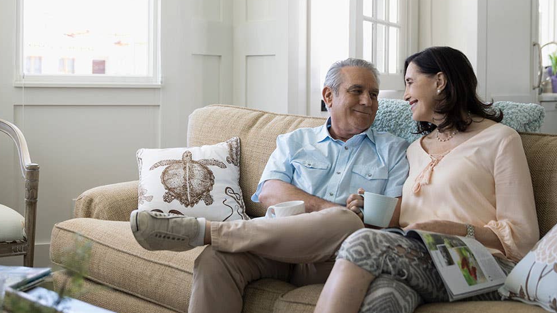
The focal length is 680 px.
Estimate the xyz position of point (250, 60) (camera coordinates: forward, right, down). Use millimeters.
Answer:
(4094, -168, -585)

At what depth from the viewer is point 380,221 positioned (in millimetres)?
1830

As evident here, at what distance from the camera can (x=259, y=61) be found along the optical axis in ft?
13.2

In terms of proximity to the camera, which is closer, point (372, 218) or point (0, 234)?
point (372, 218)

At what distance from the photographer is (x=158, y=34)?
389 cm

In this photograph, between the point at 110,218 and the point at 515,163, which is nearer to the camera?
the point at 515,163

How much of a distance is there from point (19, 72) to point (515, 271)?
9.00ft

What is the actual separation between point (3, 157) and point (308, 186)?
1.91 meters

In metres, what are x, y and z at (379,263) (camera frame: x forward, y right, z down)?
(1.63, 0.24, 0.26)

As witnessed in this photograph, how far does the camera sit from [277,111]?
13.0 ft

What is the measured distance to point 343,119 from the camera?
2.32 meters

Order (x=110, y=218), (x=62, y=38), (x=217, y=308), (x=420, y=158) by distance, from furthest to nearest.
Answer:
(x=62, y=38) → (x=110, y=218) → (x=420, y=158) → (x=217, y=308)

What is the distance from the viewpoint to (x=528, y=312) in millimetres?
1546

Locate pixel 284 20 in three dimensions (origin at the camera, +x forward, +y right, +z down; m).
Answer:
(3.86, 0.03, -0.78)

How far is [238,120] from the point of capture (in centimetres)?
272

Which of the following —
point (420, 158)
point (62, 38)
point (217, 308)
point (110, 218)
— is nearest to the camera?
point (217, 308)

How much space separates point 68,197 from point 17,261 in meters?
0.42

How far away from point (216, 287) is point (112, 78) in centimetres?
227

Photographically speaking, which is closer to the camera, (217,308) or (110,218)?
(217,308)

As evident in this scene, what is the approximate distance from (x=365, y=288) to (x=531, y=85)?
334 cm

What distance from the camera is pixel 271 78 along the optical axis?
3.96 m

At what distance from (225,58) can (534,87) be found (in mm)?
2060

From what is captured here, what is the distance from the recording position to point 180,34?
3923 millimetres
